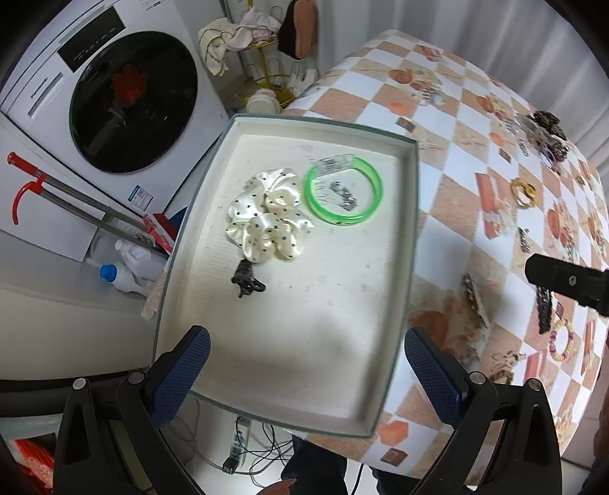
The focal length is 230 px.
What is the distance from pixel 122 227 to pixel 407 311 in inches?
27.98

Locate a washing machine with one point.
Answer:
(114,95)

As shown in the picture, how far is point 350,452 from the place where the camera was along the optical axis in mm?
172

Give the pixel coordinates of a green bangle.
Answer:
(343, 190)

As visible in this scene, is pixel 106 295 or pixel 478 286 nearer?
pixel 478 286

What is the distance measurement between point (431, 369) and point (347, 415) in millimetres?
148

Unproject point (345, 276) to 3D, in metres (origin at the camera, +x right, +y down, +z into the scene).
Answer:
(0.035, 0.015, 0.211)

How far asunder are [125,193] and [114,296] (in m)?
0.36

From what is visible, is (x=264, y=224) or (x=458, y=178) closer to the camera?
(x=264, y=224)

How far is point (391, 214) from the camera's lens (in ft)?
0.73

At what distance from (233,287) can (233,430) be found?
78.2cm

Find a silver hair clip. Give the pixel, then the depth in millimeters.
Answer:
[474,301], 200 millimeters

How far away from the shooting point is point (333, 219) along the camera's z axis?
8.30 inches

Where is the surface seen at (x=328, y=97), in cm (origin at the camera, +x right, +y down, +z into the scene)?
(3.0, -22.8, 27.1)

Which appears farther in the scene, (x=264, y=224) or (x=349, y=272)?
(x=349, y=272)

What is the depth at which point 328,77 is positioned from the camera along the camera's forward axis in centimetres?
28.6

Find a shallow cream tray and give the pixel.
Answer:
(413, 213)

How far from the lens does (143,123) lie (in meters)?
0.53

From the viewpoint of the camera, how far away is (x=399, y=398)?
185mm

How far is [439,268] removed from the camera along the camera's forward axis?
0.21m

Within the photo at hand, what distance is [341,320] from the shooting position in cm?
20.3

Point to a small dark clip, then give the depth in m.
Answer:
(246, 282), 0.200 m

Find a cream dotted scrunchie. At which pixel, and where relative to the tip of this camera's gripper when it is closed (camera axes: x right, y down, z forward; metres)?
(267, 217), offset (-0.029, -0.066, 0.039)
